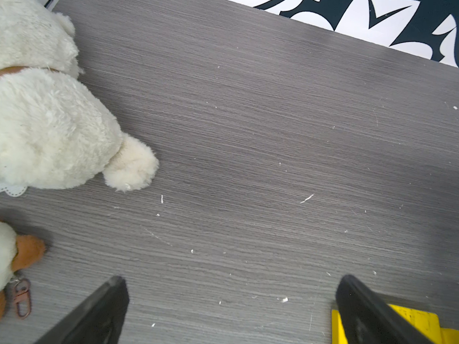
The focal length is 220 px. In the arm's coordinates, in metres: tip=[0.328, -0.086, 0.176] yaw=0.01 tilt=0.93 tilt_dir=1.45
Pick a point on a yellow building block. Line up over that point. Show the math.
Yellow building block: at (451, 339)
Where the gripper would land: (202, 283)
Gap right in the picture ~ 0.273 m
Gap up in the picture ~ -0.055 m
Picture right, in the arm's axes = (cos(yaw), sin(yaw)) = (cos(0.01), sin(0.01)) = (1.000, 0.010)
Picture up, in the arm's axes = (-sin(yaw), cos(yaw)) = (-0.010, 1.000)
Move = gap right * picture right + gap up * picture up = 0.273 * (1.000, 0.010) + (-0.055) * (-0.010, 1.000) = (0.274, -0.052) m
Goal = tip + move = (0.328, -0.086) + (0.274, -0.052) = (0.602, -0.138) m
Distance to move = sqrt(0.274**2 + (-0.052)**2) = 0.279 m
Already lined up (within 0.02 m)? 0.279 >= 0.02, so no
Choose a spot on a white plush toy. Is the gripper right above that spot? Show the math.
White plush toy: at (21, 126)
Where the gripper would land: (202, 283)
Gap right in the picture ~ -0.156 m
Gap up in the picture ~ 0.108 m
Picture right, in the arm's axes = (cos(yaw), sin(yaw)) = (cos(0.01), sin(0.01)) = (1.000, 0.010)
Picture up, in the arm's axes = (-sin(yaw), cos(yaw)) = (-0.010, 1.000)
Move = gap right * picture right + gap up * picture up = -0.156 * (1.000, 0.010) + 0.108 * (-0.010, 1.000) = (-0.157, 0.106) m
Goal = tip + move = (0.328, -0.086) + (-0.157, 0.106) = (0.171, 0.020) m
Distance to move = sqrt((-0.157)**2 + 0.106**2) = 0.189 m
Lined up (within 0.02 m)? 0.189 >= 0.02, so no
